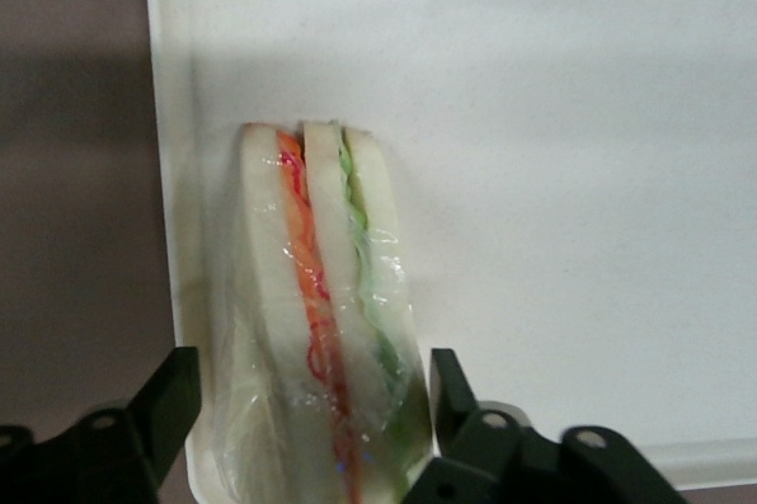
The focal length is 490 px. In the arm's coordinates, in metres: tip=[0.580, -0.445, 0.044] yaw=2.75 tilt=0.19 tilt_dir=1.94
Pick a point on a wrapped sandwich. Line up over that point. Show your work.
Wrapped sandwich: at (319, 314)
Spot straight below the gripper: (317, 363)
Gap right in the picture ~ 0.001 m
Gap up in the picture ~ 0.027 m
Picture right, in the arm's axes = (cos(yaw), sin(yaw)) = (cos(2.75), sin(2.75)) = (-0.924, 0.382)
Picture up, in the arm's axes = (-sin(yaw), cos(yaw)) = (-0.382, -0.924)
Move = gap right * picture right + gap up * picture up = 0.001 * (-0.924, 0.382) + 0.027 * (-0.382, -0.924) = (-0.011, -0.025) m
New position = tip + move = (0.580, -0.445) + (-0.011, -0.025) = (0.569, -0.470) m
Distance to move = sqrt((-0.011)**2 + (-0.025)**2) = 0.027 m
Lined up before moving (within 0.02 m)? 0.027 >= 0.02, so no
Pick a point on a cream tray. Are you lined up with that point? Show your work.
Cream tray: at (554, 85)
Spot straight below the gripper: (317, 363)
Gap right in the picture ~ 0.096 m
Gap up in the picture ~ 0.085 m
Picture right, in the arm's axes = (cos(yaw), sin(yaw)) = (cos(2.75), sin(2.75)) = (-0.924, 0.382)
Picture up, in the arm's axes = (-sin(yaw), cos(yaw)) = (-0.382, -0.924)
Move = gap right * picture right + gap up * picture up = 0.096 * (-0.924, 0.382) + 0.085 * (-0.382, -0.924) = (-0.121, -0.042) m
New position = tip + move = (0.580, -0.445) + (-0.121, -0.042) = (0.459, -0.487) m
Distance to move = sqrt((-0.121)**2 + (-0.042)**2) = 0.128 m
Lined up (within 0.02 m)? 0.128 >= 0.02, so no
